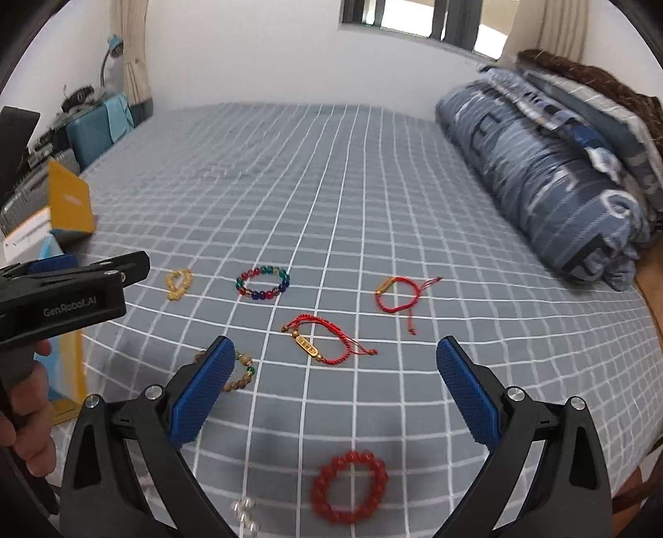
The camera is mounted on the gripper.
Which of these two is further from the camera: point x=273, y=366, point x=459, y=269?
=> point x=459, y=269
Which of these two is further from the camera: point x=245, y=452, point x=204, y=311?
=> point x=204, y=311
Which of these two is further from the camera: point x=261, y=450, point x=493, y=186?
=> point x=493, y=186
